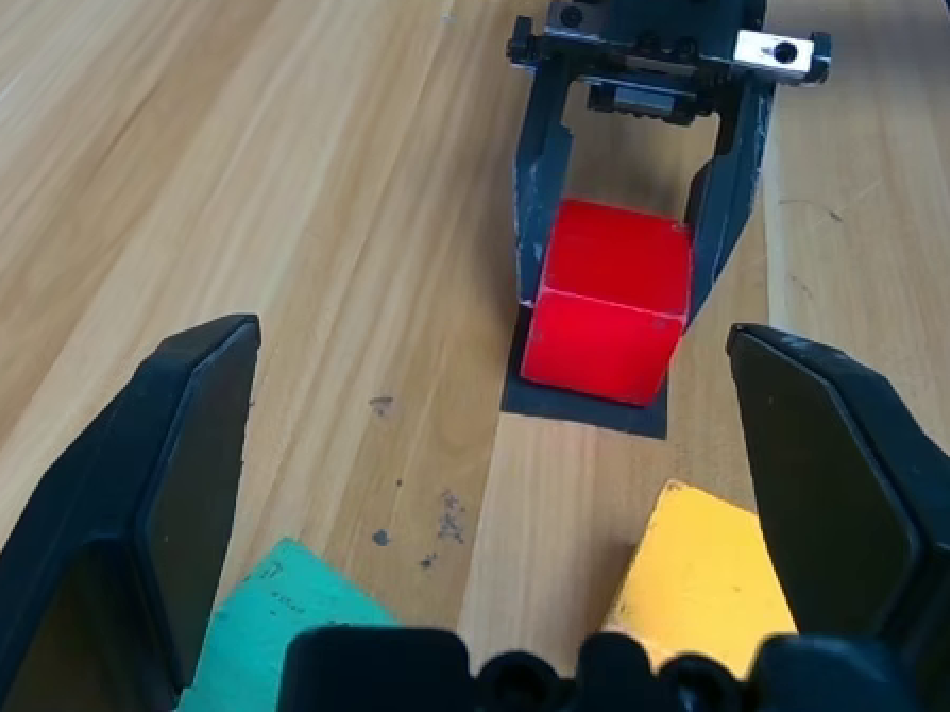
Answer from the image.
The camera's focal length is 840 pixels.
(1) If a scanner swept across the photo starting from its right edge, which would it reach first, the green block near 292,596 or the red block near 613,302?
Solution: the red block
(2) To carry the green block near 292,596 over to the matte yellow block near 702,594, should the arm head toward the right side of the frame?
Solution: yes
